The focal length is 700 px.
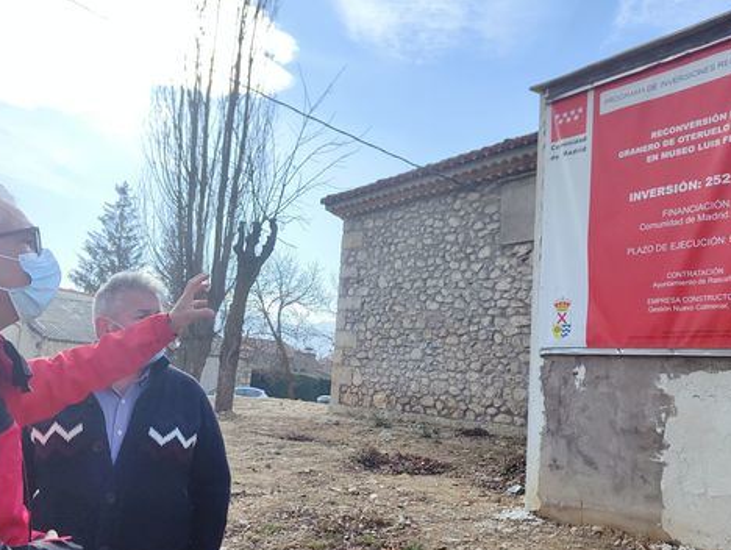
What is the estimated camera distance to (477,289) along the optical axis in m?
11.0

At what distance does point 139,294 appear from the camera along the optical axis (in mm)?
2564

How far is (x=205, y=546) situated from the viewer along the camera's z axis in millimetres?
2320

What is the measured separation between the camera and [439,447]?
9.15 m

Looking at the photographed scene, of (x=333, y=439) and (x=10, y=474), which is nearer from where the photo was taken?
(x=10, y=474)

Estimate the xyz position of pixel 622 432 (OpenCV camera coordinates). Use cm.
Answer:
(187, 115, 528)

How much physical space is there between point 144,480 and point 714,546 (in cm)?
399

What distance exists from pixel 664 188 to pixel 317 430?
6976 millimetres

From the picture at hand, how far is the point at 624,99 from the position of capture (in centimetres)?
564

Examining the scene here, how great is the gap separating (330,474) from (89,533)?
5.40 m

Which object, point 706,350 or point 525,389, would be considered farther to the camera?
point 525,389

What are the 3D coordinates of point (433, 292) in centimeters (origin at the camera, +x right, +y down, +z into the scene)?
(110, 29, 1164)

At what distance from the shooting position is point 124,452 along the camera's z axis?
2.22m

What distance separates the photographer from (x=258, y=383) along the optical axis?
96.1ft

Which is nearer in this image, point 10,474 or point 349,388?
point 10,474

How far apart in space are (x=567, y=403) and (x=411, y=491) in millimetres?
1772

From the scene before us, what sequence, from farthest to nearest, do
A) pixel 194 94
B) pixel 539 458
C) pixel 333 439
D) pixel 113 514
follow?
1. pixel 194 94
2. pixel 333 439
3. pixel 539 458
4. pixel 113 514

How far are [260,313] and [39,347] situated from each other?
11258mm

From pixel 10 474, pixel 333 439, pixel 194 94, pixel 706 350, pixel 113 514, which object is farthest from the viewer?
pixel 194 94

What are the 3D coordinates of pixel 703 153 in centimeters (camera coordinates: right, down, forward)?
(235, -84, 504)

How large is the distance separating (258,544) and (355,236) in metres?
8.82

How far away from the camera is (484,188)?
11.0m

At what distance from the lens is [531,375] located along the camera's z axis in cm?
608
